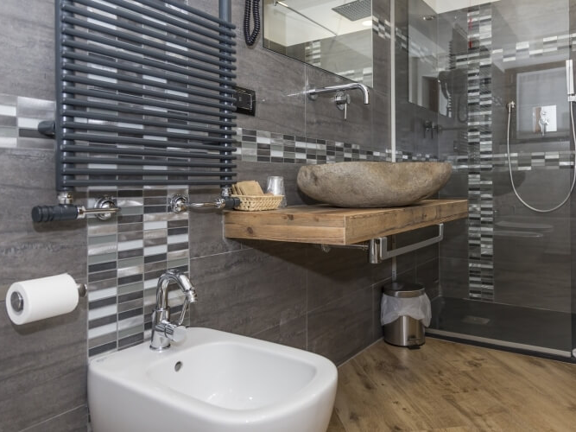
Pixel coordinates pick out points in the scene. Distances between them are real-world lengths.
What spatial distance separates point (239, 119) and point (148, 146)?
1.53 ft

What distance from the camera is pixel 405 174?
1688 millimetres

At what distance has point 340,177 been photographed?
5.27ft

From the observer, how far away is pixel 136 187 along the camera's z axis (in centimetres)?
134

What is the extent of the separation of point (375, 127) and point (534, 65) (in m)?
0.99

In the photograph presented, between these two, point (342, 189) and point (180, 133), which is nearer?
point (180, 133)

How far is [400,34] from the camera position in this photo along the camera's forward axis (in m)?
2.76

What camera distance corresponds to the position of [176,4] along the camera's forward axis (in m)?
1.31

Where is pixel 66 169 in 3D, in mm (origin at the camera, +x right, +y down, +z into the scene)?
(-505, -106, 1084)

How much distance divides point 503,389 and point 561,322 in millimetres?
753

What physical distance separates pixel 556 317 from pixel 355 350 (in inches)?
45.6

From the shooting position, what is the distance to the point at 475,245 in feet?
9.03

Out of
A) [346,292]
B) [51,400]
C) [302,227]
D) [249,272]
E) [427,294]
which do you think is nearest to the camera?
[51,400]

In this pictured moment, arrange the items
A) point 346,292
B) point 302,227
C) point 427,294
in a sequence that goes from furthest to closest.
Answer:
1. point 427,294
2. point 346,292
3. point 302,227

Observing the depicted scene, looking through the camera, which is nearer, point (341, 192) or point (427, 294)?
point (341, 192)

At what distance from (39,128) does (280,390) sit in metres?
0.89

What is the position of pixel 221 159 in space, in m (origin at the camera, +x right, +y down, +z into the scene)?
(-0.21, -0.18, 1.51)

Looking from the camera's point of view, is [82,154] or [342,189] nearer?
[82,154]

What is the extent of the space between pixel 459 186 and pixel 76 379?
228cm

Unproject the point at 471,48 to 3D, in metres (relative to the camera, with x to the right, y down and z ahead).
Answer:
(1.10, -1.00, 2.73)

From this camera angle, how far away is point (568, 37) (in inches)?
100

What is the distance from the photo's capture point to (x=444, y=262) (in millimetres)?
2866

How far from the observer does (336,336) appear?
2255mm
